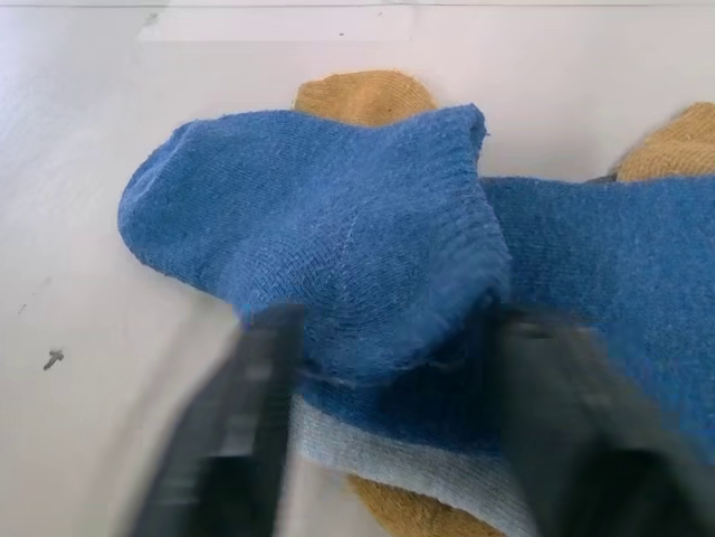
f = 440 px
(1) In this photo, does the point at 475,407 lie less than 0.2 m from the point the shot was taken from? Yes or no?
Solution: Yes.
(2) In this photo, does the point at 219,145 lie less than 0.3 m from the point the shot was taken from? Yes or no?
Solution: Yes.
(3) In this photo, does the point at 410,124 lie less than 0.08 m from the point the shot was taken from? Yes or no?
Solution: No.
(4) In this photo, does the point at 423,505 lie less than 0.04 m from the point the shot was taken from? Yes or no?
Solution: No.
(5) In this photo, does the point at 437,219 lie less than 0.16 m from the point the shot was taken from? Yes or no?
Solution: Yes.
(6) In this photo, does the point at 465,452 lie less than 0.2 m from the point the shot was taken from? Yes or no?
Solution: Yes.
